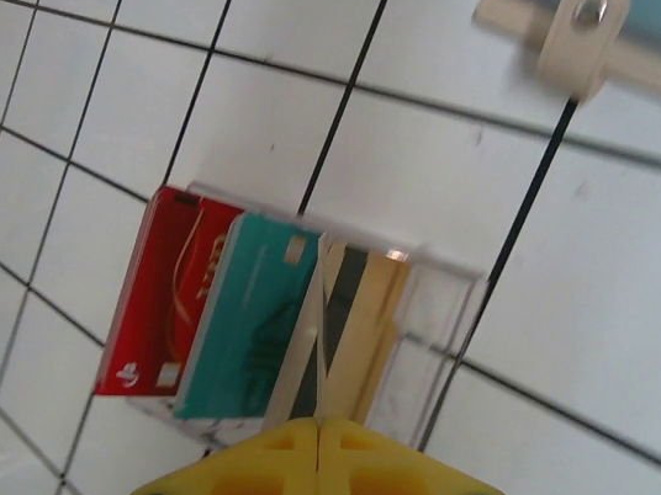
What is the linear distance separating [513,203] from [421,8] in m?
0.103

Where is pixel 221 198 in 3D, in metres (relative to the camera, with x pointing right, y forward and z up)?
(-0.062, 0.276, 0.027)

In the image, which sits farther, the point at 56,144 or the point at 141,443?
the point at 56,144

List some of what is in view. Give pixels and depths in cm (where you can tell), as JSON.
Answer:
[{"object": "tan card", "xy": [353, 318], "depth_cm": 19.0}, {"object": "teal card", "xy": [246, 324], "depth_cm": 19.5}, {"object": "clear tray", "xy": [437, 305]}]

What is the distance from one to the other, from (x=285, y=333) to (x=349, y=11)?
16.4cm

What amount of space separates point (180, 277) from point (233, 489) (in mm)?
143

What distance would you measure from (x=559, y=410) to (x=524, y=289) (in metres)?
0.048

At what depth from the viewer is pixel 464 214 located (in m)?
0.213

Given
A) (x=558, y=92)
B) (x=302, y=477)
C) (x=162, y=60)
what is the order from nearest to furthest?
1. (x=302, y=477)
2. (x=558, y=92)
3. (x=162, y=60)

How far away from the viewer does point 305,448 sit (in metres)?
0.076

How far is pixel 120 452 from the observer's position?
0.962 feet

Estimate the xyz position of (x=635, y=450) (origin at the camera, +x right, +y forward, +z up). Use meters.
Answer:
(0.110, 0.177, -0.073)

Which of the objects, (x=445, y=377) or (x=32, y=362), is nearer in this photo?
(x=445, y=377)

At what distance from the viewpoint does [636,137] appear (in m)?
0.187

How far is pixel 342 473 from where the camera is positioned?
0.226 ft

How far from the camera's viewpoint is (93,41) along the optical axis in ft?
1.126

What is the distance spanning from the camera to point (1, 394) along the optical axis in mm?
357

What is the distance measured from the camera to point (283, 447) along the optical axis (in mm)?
78
